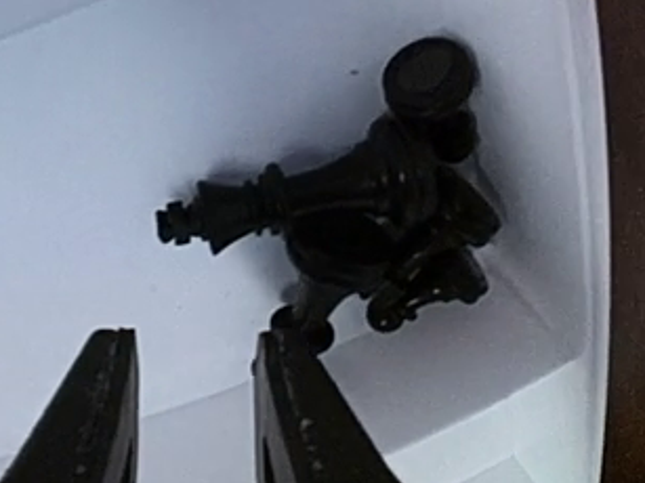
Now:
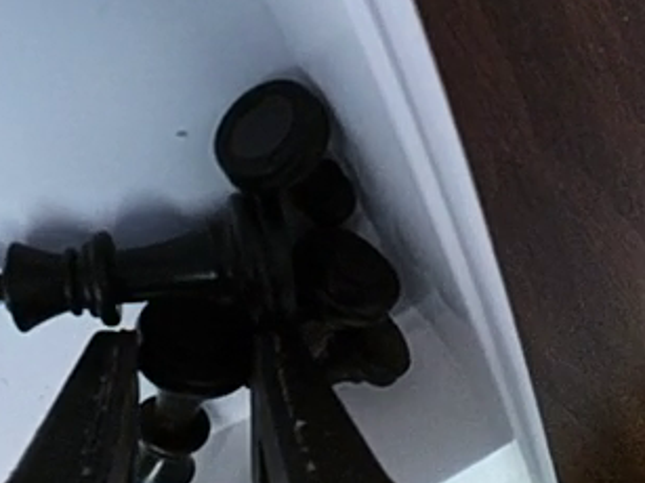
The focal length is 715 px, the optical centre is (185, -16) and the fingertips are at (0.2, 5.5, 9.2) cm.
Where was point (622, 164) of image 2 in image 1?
out of view
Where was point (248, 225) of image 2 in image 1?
[401, 148]
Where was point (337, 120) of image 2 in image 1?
[474, 74]
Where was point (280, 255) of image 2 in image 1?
[425, 172]
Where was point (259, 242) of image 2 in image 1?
[410, 161]
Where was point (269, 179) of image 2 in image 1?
[425, 110]
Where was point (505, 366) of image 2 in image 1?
[594, 291]
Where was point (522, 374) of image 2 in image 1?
[605, 303]
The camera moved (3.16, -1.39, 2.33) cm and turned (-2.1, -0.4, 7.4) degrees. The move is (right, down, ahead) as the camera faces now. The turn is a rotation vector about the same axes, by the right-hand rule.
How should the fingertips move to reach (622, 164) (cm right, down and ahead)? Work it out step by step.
Match in image 1: out of view, so can't triangulate
Depth by eye ≈ 12.0 cm
Right of the camera ≈ 8.7 cm
Down from the camera ≈ 3.6 cm
Offset = (right, down, depth) - fingertips = (8.7, 3.6, 12.0) - (0.2, 5.5, 9.2) = (8.5, -1.9, 2.8) cm
If I closed now, would that point be between the fingertips? no
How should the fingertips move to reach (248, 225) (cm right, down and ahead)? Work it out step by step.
Match in image 1: (401, 148)
Lens distortion: noticeable, but triangulation still works here
With the camera's turn undone = (401, 148) rotated by (2.1, 0.4, -7.4) degrees = (422, 92)
Shift in x = 422 - 248 = 174 px
Pixels from centre = 422 - 185 = 237 px
Depth = (focal length · move right - pixels from centre · move ahead) / shift = (715 · 3.16 - 237 · 2.33) / 174 = (2259.4 - 552.21) / 174 = 1707.19 / 174 = 9.8 cm
Right of the camera ≈ 0.9 cm
Down from the camera ≈ 3.5 cm
Offset = (right, down, depth) - fingertips = (0.9, 3.5, 9.8) - (0.2, 5.5, 9.2) = (0.7, -2.0, 0.6) cm
If I closed now, would that point be between the fingertips? maybe
